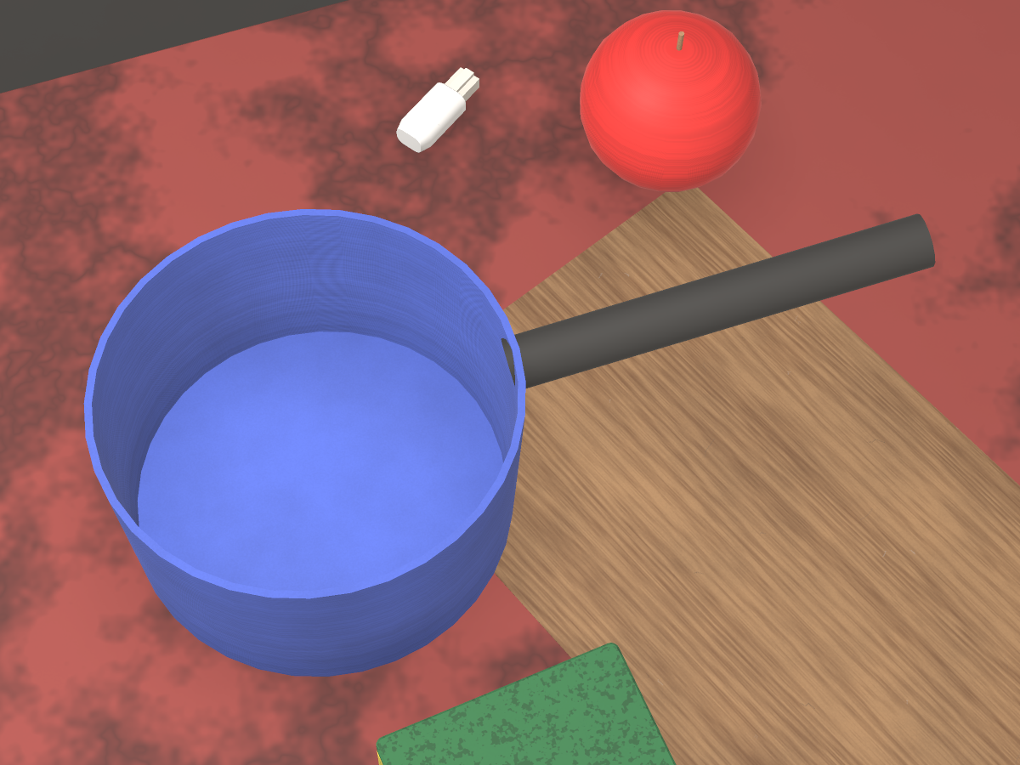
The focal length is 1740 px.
> Estimate the camera's range to the pot at (x=363, y=420). Reply in plain English.
Around 0.77 m.
> Please tell me the depth of the plug at (x=437, y=110) as seen from the camera. Reply in plain English.
I'd estimate 0.84 m.
> Depth of the spot at (x=763, y=268) from the viewer? Reply in plain English.
Estimated at 0.68 m.
> What's the camera depth reading for the spot at (x=214, y=569)? Reply in plain English.
0.73 m, roughly.
> Give the depth of the spot at (x=130, y=138) relative to the camera. Reply in plain English.
It's roughly 0.84 m from the lens.
> Please compute the straight-line distance between the plug at (x=437, y=110) and the spot at (x=411, y=518). Reply in plain English.
They're about 0.21 m apart.
> Tell me the distance from the viewpoint to the spot at (x=411, y=518). Reply in plain English.
0.75 m or so.
